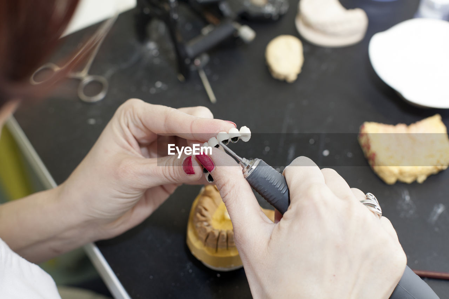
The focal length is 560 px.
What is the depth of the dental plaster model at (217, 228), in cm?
36.1
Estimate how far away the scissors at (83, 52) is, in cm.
47.7
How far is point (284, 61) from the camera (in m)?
0.465
